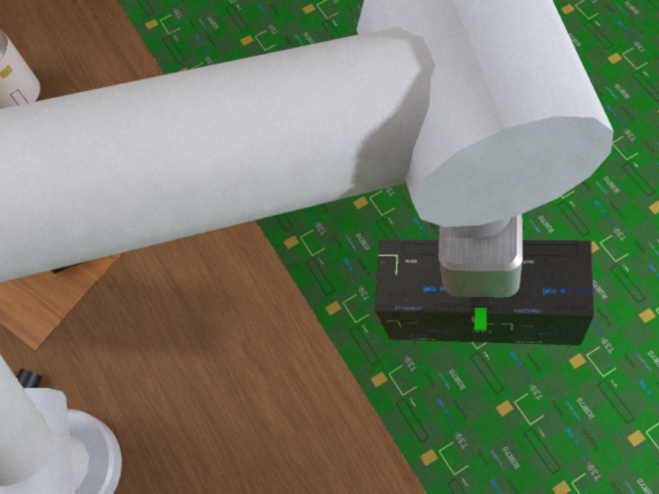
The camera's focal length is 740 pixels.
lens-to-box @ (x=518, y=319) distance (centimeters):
58.3
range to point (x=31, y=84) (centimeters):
104.8
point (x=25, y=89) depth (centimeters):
103.7
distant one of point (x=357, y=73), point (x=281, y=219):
point (x=281, y=219)
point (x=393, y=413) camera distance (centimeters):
160.5
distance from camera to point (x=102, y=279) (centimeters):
95.4
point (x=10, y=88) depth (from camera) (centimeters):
101.6
